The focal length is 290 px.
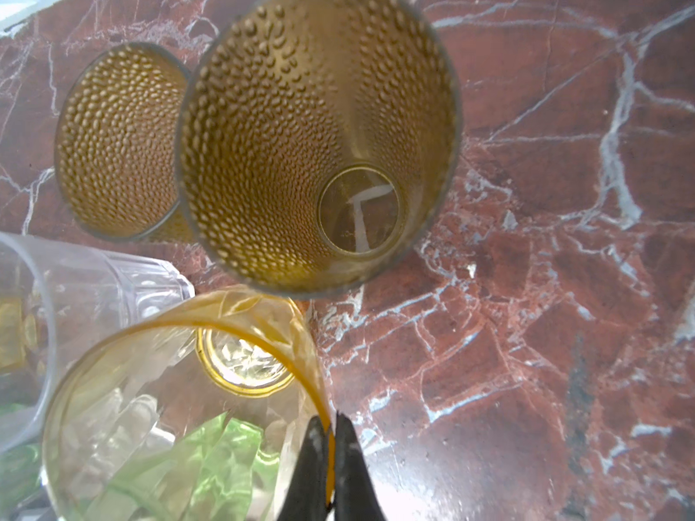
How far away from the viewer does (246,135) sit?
10.1 cm

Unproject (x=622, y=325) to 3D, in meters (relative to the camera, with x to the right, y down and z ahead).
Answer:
(0.127, 0.028, 0.146)

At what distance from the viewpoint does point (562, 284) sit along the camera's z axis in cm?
15.1

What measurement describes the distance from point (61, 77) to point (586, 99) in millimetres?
359

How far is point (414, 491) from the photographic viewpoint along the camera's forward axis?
160 millimetres

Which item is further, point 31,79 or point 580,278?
point 31,79

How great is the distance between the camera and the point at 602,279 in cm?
14.8

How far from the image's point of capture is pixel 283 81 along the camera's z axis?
0.099 m

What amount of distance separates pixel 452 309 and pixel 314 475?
113 millimetres

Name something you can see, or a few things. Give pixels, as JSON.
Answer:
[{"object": "short yellow tumbler", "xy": [186, 396]}, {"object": "yellow translucent faceted tumbler", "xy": [136, 406]}]

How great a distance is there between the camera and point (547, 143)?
15.5 cm

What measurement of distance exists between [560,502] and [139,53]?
266mm

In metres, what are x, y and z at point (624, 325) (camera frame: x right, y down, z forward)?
(0.128, 0.028, 0.146)

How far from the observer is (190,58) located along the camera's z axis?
19.7cm

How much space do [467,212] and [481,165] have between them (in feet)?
0.079

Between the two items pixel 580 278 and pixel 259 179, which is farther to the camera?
pixel 580 278

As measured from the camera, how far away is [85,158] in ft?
0.401

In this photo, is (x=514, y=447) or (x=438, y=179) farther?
(x=514, y=447)
